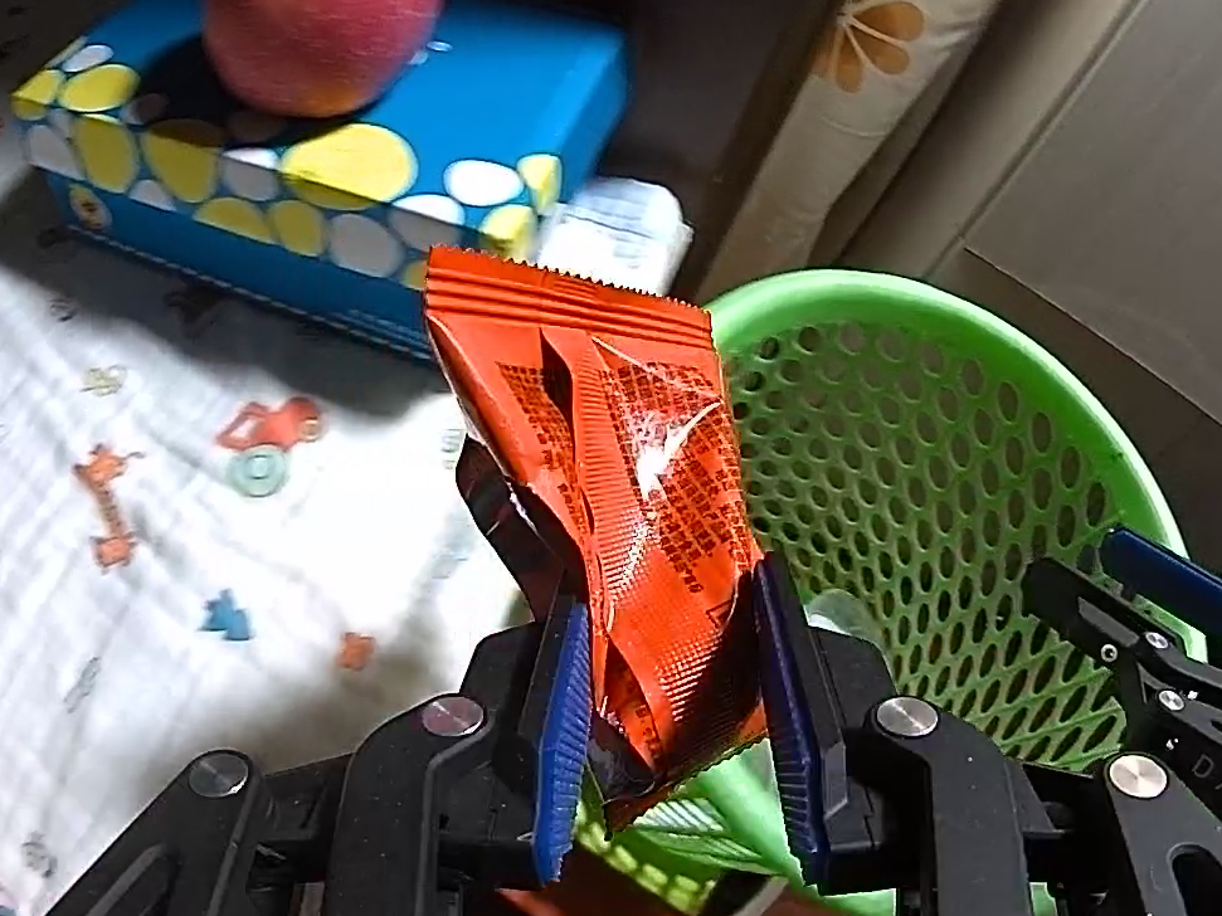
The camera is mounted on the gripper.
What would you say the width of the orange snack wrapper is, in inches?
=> 1.6
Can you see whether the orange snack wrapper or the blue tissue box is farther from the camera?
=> blue tissue box
